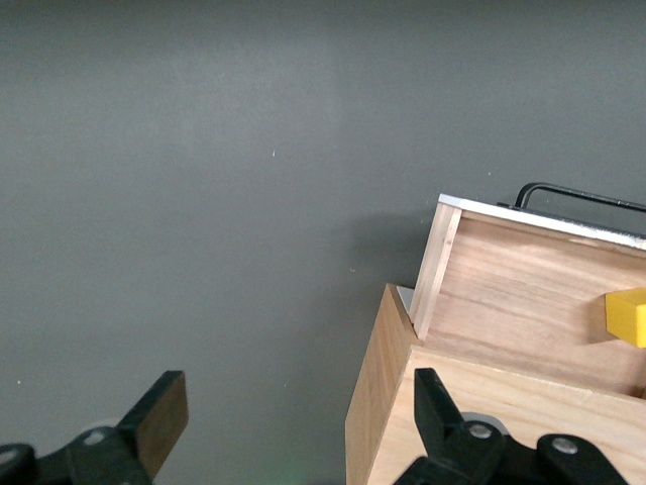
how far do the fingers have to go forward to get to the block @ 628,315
around 10.2 in

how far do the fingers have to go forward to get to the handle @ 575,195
around 10.0 in

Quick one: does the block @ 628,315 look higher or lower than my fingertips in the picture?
higher

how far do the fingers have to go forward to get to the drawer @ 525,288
around 11.4 in

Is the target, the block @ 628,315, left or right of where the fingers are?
right

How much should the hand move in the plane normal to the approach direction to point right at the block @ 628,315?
right by 13.4 in, down by 1.4 in

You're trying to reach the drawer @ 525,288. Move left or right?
right

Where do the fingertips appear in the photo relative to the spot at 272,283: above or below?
below

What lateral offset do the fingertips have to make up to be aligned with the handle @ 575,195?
right by 10.8 in

